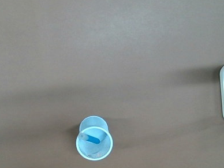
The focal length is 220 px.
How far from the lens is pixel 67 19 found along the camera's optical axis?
58.6cm

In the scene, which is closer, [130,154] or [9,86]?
[9,86]

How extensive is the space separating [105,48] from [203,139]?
0.386 metres

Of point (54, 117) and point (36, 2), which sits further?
point (54, 117)

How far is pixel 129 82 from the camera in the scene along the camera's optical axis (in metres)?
0.625

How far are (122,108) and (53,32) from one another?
11.00 inches

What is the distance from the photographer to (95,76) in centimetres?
61.3

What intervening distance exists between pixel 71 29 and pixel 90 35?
5.2 centimetres

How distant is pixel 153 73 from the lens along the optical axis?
2.062 feet

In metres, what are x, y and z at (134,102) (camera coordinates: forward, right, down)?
(0.634, 0.061, 0.052)

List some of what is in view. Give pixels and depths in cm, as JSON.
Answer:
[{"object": "blue cup", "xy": [94, 145], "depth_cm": 60.3}]

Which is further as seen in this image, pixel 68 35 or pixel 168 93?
pixel 168 93

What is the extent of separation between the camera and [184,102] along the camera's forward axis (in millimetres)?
648

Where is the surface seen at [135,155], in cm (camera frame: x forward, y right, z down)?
(65.6, 6.8, 21.1)

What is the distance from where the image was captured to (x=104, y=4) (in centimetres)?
59.1

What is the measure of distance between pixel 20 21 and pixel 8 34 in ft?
0.151

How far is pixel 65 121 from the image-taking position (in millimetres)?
622

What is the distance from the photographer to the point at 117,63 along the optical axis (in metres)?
0.615
